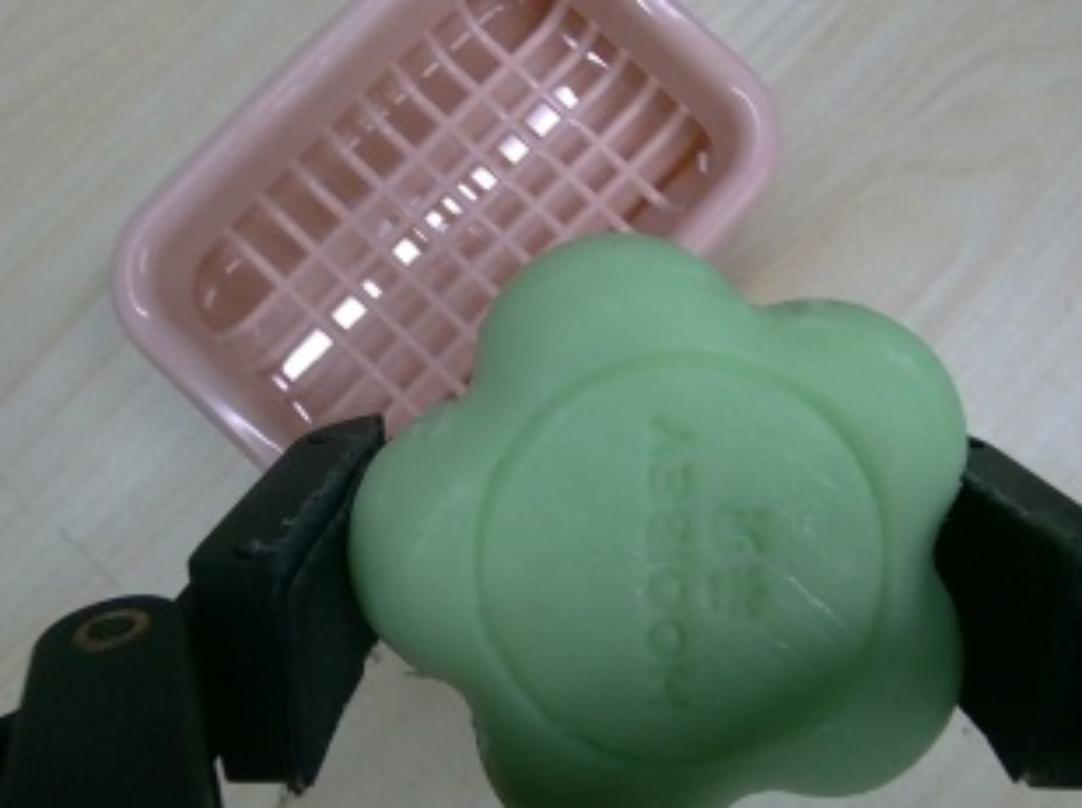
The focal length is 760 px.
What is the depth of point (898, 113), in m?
0.185
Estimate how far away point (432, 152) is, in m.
0.167
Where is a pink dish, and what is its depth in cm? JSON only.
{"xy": [477, 131], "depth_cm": 16.9}
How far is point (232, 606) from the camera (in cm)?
6.7
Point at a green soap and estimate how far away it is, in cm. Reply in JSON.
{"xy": [646, 522], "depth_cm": 7.0}
